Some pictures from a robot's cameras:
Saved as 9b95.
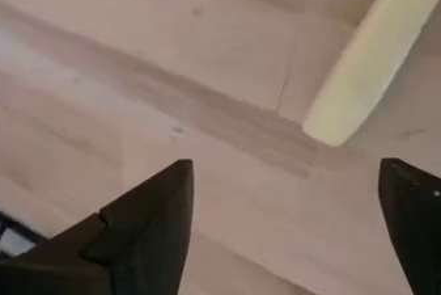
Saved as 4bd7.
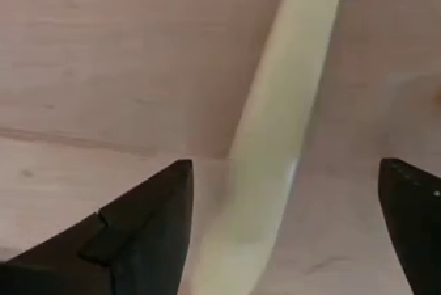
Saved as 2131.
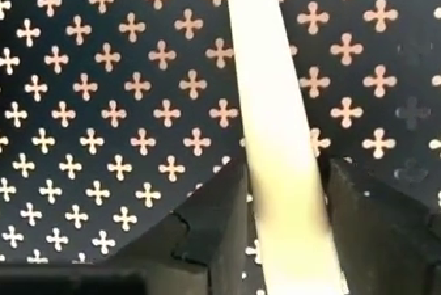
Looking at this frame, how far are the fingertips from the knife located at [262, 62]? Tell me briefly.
Close to 3.0 cm.
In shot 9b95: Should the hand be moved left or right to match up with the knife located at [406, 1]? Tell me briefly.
For the knife located at [406, 1], it's right.
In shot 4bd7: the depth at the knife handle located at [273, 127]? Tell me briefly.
Roughly 11.0 cm from the viewpoint.
